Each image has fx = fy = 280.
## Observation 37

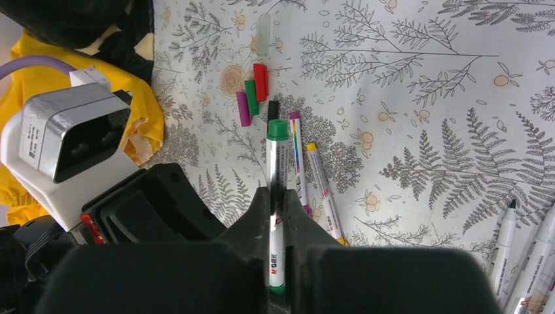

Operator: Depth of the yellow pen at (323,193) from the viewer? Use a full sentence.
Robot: The yellow pen at (323,193) is at a depth of 28.8 centimetres.
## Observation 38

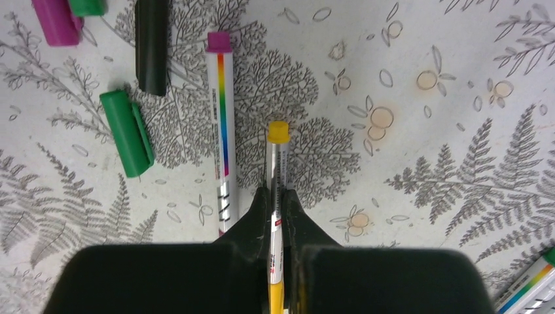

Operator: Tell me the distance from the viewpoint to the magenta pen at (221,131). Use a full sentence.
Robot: The depth of the magenta pen at (221,131) is 12.7 centimetres.
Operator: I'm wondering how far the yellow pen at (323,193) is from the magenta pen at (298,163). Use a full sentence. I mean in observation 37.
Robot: The vector from the magenta pen at (298,163) to the yellow pen at (323,193) has a length of 4.1 centimetres.
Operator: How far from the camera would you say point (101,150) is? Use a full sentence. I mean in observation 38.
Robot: The distance between the lens and point (101,150) is 14.6 centimetres.
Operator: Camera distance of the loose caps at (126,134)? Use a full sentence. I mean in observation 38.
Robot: The camera is separated from the loose caps at (126,134) by 13.1 centimetres.
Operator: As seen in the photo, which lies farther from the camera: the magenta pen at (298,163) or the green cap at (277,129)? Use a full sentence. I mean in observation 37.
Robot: Between the magenta pen at (298,163) and the green cap at (277,129), the greater distance from the camera belongs to the magenta pen.
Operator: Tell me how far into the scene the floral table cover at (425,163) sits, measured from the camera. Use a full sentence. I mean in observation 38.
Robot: The distance between the lens and the floral table cover at (425,163) is 14.0 centimetres.
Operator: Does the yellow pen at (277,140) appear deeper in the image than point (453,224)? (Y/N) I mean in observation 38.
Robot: N
